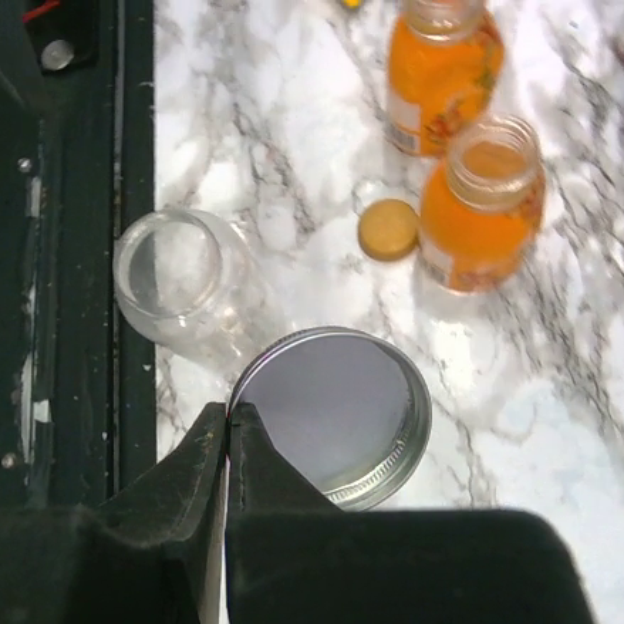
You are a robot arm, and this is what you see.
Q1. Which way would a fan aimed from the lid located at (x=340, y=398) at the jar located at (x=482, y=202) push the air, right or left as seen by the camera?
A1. right

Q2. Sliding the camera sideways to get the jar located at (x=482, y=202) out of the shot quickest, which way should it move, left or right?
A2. left

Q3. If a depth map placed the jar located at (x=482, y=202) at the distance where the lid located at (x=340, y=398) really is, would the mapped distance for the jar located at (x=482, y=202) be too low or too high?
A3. too low

